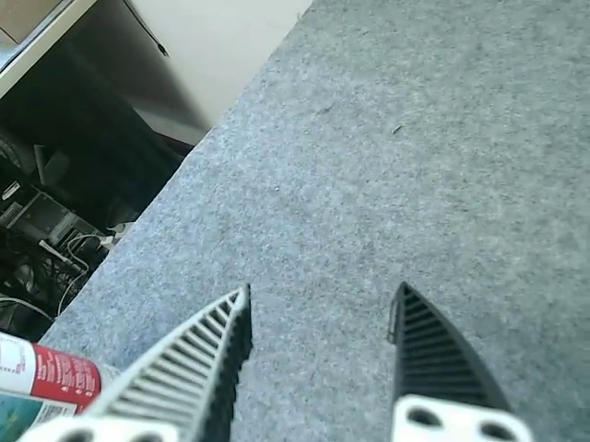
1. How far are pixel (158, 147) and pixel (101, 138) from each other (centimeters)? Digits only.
16
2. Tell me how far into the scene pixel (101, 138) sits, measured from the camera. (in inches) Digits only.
41
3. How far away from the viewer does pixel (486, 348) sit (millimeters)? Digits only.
218
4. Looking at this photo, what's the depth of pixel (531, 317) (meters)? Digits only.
0.22
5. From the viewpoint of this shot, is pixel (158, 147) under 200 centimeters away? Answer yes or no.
yes
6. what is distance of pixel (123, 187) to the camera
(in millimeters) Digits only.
1148
